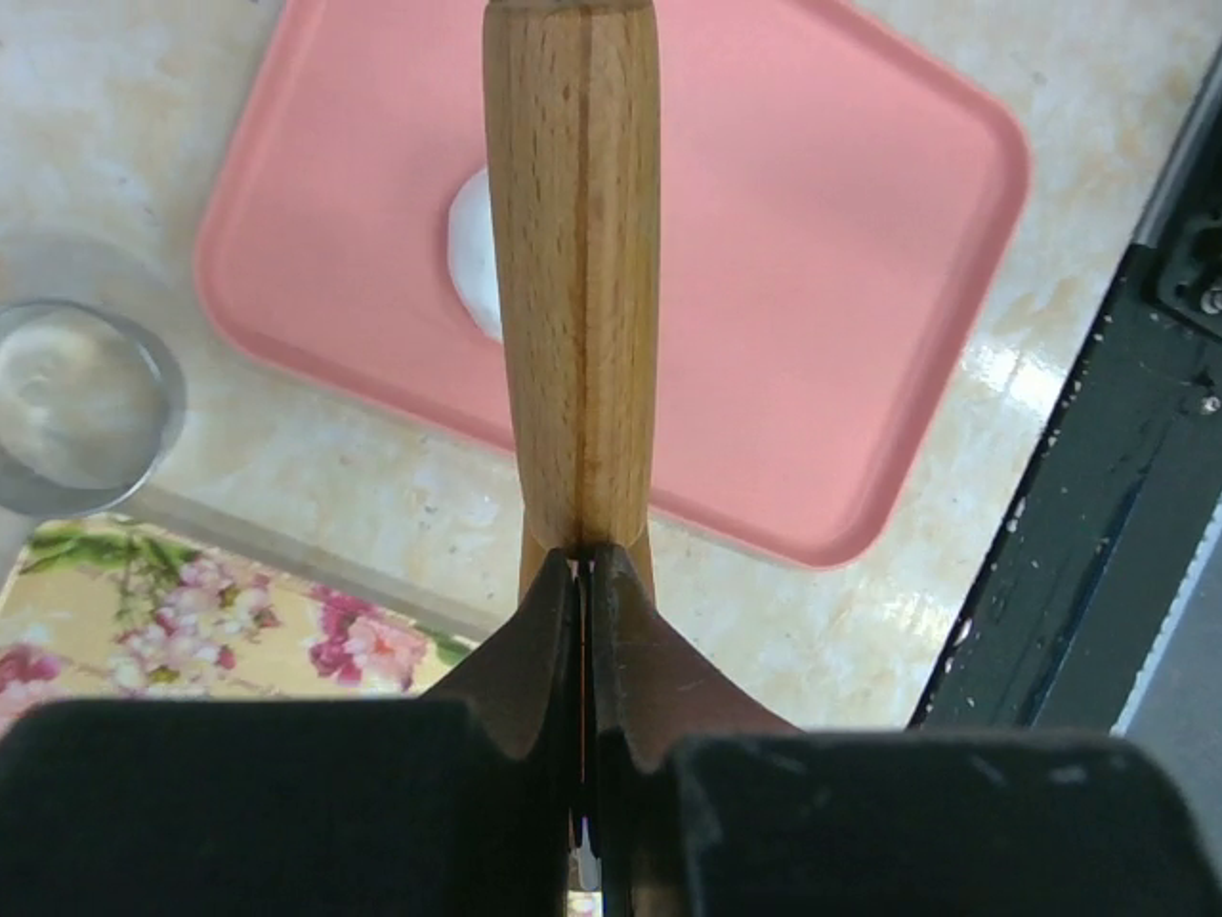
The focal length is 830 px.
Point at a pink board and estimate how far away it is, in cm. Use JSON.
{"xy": [842, 161], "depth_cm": 35.3}
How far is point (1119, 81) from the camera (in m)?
0.384
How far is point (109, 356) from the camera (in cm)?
29.5
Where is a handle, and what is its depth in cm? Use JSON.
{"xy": [568, 48], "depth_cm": 10.5}
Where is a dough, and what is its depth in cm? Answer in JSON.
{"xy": [472, 258], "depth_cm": 29.3}
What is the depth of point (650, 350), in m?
0.134
